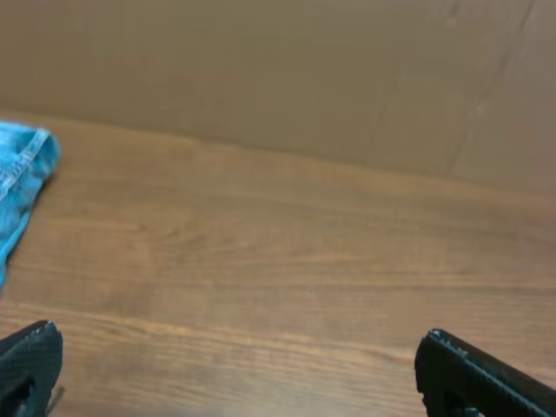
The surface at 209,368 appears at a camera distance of 27 centimetres.
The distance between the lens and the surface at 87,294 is 30 centimetres.
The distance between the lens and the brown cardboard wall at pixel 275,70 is 56 centimetres.
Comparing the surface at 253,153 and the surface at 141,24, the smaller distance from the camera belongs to the surface at 141,24.
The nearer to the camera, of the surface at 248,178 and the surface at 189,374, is the surface at 189,374.
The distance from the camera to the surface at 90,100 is 57 centimetres.
